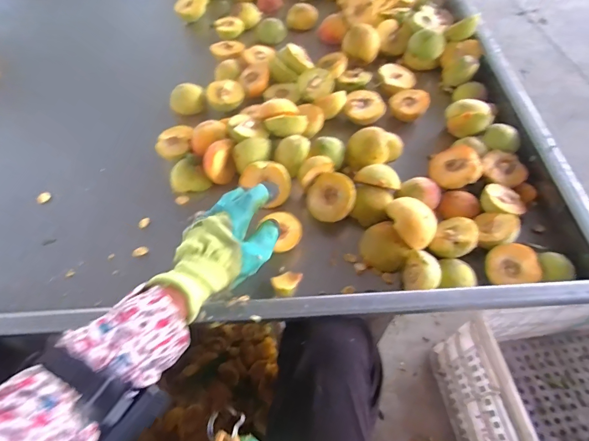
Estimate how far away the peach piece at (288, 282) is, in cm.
46.1
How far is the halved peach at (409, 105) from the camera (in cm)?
60.9
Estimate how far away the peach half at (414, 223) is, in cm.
45.5
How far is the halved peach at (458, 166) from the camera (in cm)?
53.3
